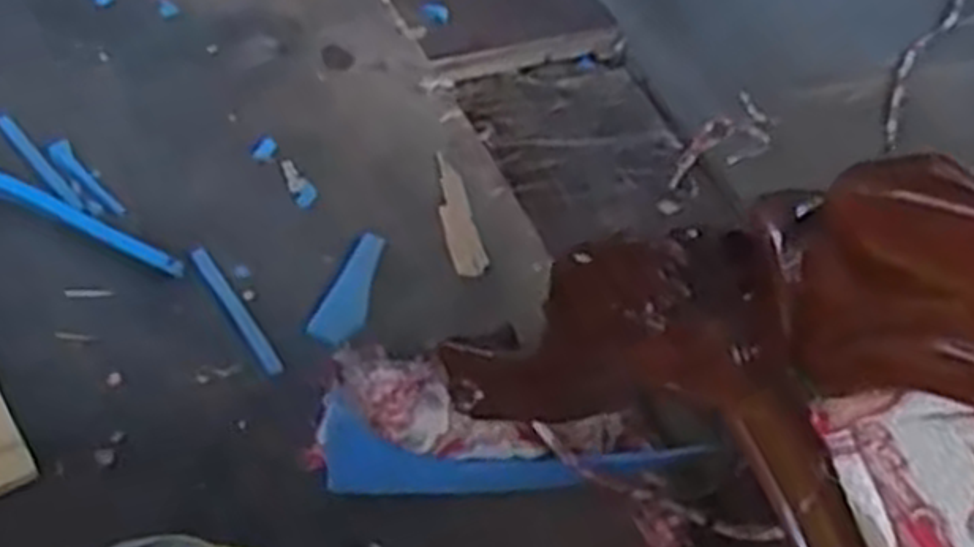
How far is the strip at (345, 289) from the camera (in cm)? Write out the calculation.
Endpoints: (384, 239), (322, 342)
True span ≈ 11.5 cm
Apparent span = sqrt((384 - 322)^2 + (342 - 239)^2) = 120 px
Focal length ≈ 1190 px
Distance = focal length * true span / apparent span = 1190 * 11.5 / 120 = 114.0 cm
